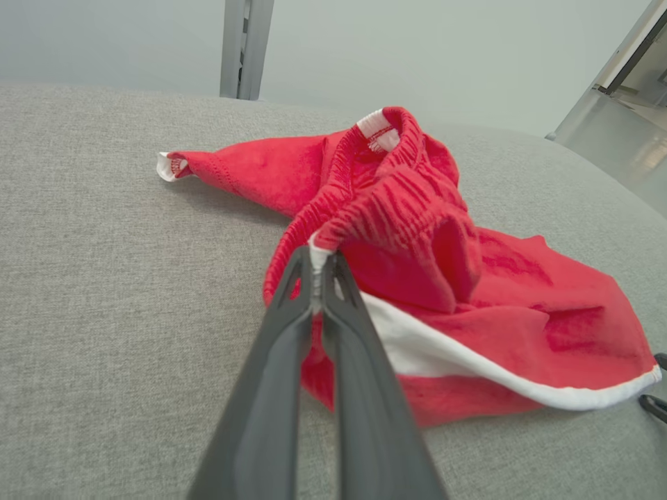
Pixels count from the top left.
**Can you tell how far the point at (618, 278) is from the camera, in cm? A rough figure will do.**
31 cm

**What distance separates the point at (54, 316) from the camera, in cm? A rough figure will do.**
14 cm

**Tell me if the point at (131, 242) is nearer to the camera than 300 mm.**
yes

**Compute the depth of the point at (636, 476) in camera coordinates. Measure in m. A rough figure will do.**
0.19 m

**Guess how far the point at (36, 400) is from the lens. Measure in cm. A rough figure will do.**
12 cm

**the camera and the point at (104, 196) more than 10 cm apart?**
yes

